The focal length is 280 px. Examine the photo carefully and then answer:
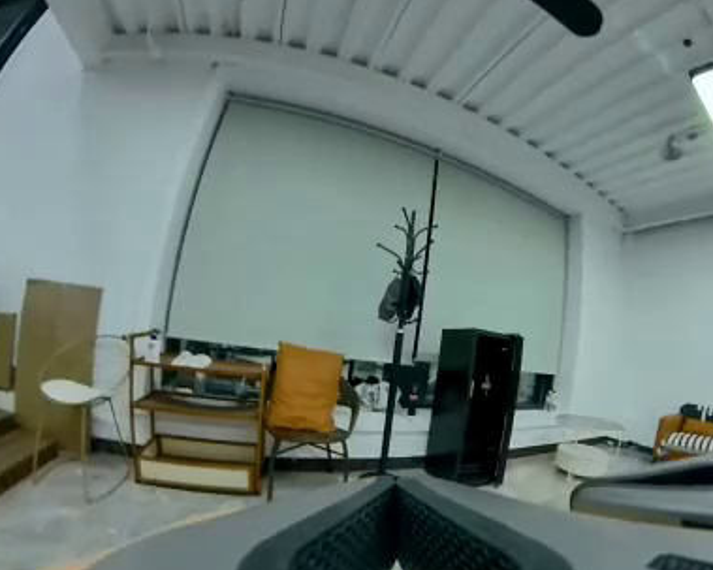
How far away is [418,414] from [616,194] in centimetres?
326.7

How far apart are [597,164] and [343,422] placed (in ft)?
10.738

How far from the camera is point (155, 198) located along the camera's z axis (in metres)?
1.559

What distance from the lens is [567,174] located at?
2.437m

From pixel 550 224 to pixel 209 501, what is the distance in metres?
3.607

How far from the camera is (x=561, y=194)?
242.0cm

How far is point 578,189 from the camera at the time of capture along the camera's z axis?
8.128 feet

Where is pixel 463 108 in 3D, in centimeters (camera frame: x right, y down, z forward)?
(83.3, -149.9, 214.3)

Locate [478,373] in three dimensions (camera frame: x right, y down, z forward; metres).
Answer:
(0.796, 0.564, 1.679)

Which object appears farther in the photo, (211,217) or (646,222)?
(646,222)

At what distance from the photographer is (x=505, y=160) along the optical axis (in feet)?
7.302

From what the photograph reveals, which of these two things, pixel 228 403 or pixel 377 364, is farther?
pixel 377 364

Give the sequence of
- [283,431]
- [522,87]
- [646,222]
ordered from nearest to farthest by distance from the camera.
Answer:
[283,431] < [522,87] < [646,222]

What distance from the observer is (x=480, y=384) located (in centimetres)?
166.9

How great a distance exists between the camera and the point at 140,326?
4.719 feet

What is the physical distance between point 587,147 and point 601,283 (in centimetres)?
145.2

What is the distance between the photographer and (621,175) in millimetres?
2188

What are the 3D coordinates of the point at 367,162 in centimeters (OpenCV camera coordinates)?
(7.2, -93.7, 215.8)

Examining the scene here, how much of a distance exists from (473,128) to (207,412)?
8.744 feet

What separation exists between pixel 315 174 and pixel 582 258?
2678mm

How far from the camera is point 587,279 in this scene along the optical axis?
244.2 cm

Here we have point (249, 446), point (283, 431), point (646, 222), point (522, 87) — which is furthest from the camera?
point (646, 222)
